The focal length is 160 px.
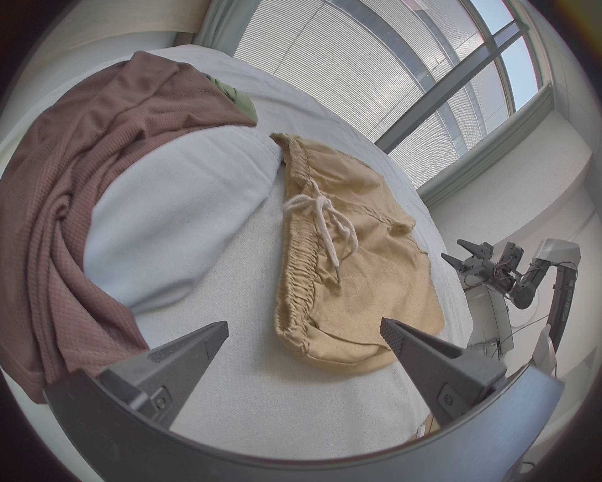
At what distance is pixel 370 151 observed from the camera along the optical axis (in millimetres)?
753

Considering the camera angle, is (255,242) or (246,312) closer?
(246,312)

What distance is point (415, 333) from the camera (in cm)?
6.2

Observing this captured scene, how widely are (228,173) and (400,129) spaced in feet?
5.122

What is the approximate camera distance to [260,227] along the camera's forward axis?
0.552ft

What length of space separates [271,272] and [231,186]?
88mm

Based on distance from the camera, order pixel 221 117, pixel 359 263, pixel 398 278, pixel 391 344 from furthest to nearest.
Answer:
1. pixel 398 278
2. pixel 359 263
3. pixel 221 117
4. pixel 391 344

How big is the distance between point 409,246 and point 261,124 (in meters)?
0.441

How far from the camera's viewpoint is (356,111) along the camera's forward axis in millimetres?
999

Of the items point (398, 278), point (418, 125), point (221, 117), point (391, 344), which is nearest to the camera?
point (391, 344)

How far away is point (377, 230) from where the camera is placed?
0.276 meters

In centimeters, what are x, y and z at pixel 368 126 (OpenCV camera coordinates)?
(55.2, -94.6, 110.4)

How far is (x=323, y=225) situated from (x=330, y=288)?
0.219 feet

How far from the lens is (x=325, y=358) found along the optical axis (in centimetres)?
11.1

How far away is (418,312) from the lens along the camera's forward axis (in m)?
0.271

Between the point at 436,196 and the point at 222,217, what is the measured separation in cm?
219.0

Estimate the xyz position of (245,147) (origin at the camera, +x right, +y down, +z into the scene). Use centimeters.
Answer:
(-6.0, -10.1, 15.5)

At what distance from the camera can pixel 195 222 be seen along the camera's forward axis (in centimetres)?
10.9

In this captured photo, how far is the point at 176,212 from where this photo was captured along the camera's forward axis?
0.096m

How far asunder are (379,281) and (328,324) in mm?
133

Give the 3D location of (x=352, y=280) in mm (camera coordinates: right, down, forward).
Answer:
(68, 51, 205)

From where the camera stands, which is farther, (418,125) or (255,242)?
(418,125)
